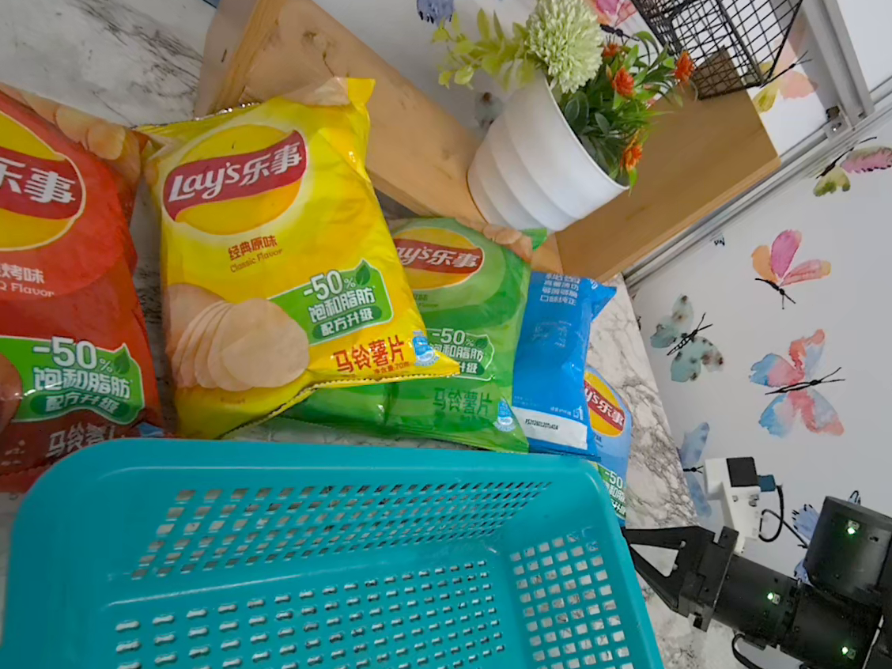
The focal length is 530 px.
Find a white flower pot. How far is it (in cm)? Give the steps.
Position in the image: (537, 179)
Endpoints: (480, 209), (575, 136)
Apparent size = √((575 - 480)² + (209 - 136)²) = 120 px
Physical size ≈ 10.6 cm
Depth = focal length × physical size / apparent size = 530 × 10.6 / 120 = 46.8 cm
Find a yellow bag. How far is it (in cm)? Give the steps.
Position in the image: (289, 298)
Endpoints: (241, 107), (315, 388)
Apparent size = √((315 - 241)² + (388 - 107)²) = 291 px
Physical size ≈ 17.0 cm
Depth = focal length × physical size / apparent size = 530 × 17.0 / 291 = 31.0 cm
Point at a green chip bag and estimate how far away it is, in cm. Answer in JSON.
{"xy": [468, 275], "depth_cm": 38.3}
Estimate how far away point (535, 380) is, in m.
0.406
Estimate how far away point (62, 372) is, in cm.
21.9
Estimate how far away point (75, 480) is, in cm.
17.8
